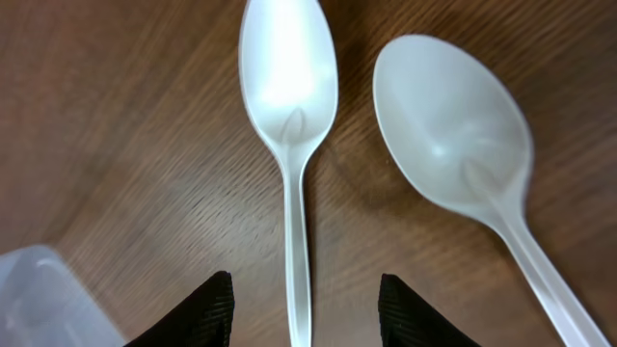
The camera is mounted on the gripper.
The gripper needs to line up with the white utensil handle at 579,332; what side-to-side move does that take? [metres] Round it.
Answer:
0.09 to the right
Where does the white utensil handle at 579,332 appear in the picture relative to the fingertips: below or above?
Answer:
below
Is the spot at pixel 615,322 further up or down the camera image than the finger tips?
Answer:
down
